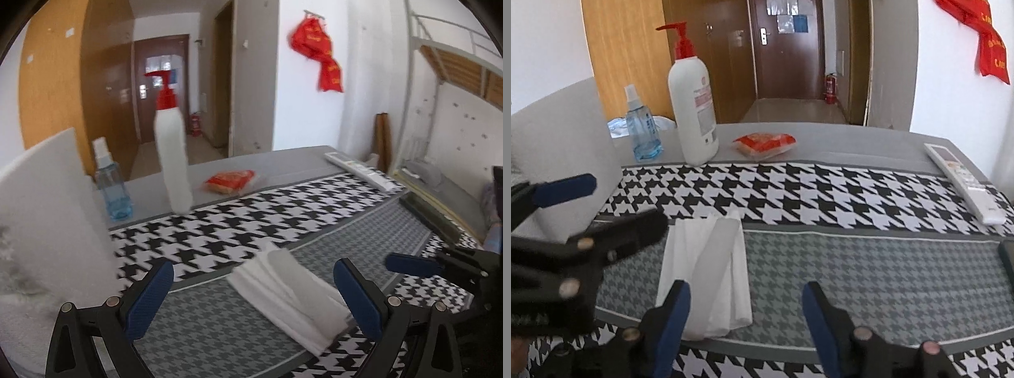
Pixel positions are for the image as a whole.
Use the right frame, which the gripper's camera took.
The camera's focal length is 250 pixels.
Q1. Please tell me the depth of the small blue spray bottle at (642,130) as seen from the camera. (Unit: metres) Just the number.
A1. 0.35

Q2. Measure longest side of the red packet at (764,145). (Unit: metres) Just the number.
A2. 0.08

Q3. Who's farther from the camera here, the desk at (847,141) or the white pump bottle at (693,108)?
A3. desk

